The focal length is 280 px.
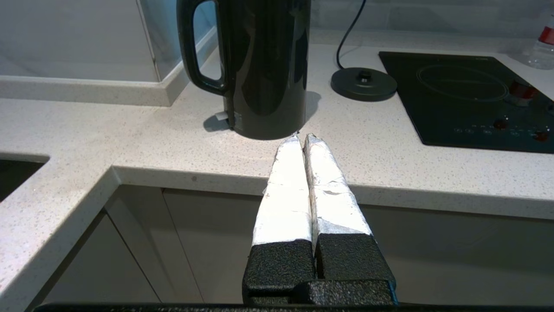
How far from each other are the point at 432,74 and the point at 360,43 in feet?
0.787

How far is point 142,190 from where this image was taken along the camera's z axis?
1.443 ft

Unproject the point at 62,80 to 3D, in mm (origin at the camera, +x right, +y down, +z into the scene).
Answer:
(-425, -161, 545)

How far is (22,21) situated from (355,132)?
2.000 ft

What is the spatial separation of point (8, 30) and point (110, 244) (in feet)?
1.417

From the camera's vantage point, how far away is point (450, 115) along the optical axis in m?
0.509

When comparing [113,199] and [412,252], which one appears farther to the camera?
[412,252]

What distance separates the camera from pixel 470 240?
458 millimetres

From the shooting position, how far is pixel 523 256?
477 mm

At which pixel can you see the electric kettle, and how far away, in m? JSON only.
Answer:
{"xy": [264, 64], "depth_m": 0.366}

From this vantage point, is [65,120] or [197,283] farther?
[197,283]

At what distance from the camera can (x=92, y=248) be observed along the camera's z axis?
39.6cm

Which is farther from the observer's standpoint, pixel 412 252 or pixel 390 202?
pixel 412 252

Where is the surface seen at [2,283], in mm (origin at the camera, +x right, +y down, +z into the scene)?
(-277, 121, 280)

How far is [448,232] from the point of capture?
1.479 ft

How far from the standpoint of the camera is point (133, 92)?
53.8cm

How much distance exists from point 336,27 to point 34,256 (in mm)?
825

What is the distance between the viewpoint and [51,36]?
0.495 meters
